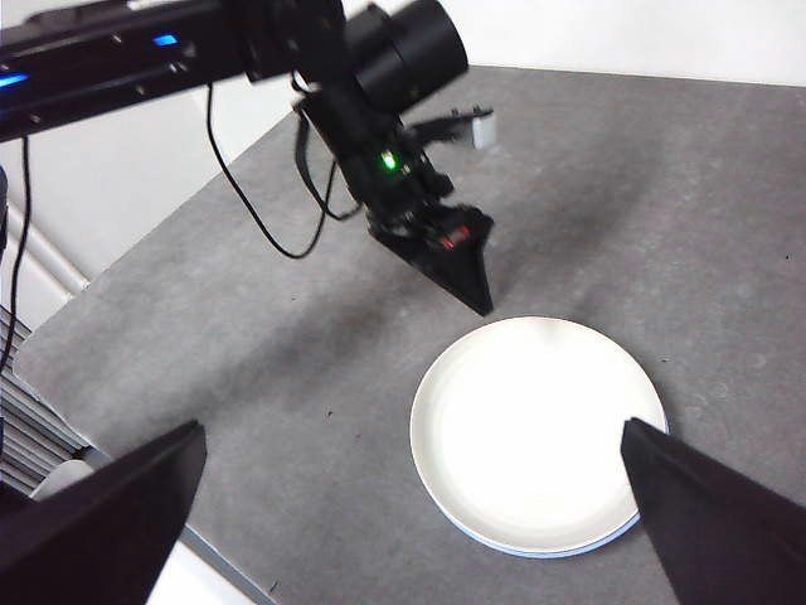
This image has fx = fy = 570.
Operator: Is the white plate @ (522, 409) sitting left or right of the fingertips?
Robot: right
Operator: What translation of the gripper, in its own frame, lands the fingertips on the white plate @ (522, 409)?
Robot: right 3.7 inches / down 7.7 inches / forward 12.7 inches
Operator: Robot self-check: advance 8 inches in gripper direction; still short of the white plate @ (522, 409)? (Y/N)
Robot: Y
